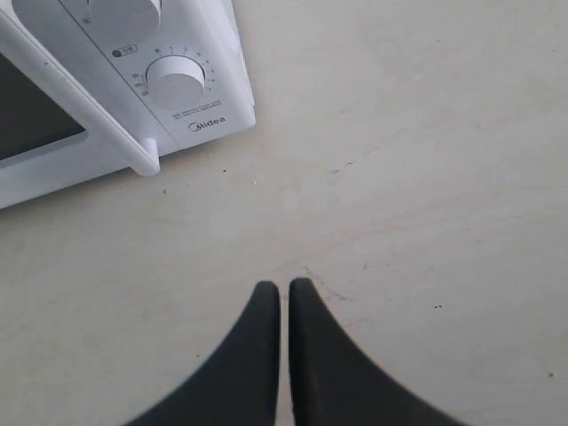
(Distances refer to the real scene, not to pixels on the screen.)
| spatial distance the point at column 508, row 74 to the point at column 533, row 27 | 0.064 m. |
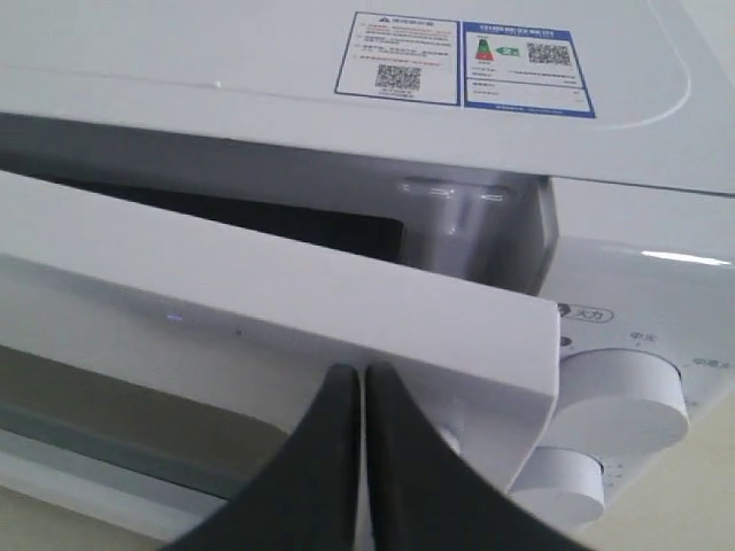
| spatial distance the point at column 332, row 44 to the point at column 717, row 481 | 0.370 m. |
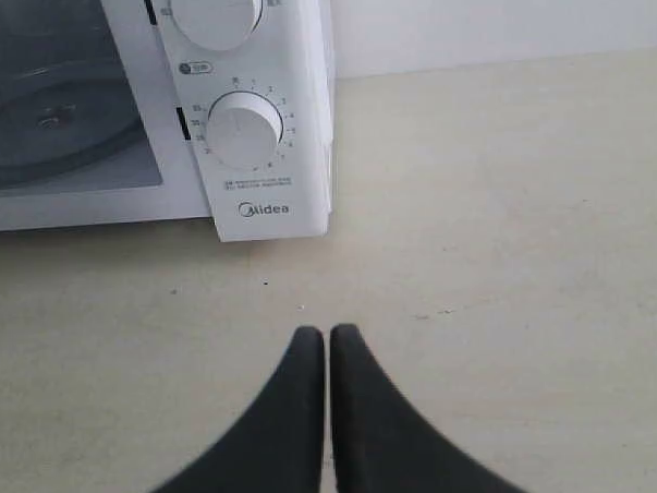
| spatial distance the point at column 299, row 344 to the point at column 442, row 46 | 0.585 m. |
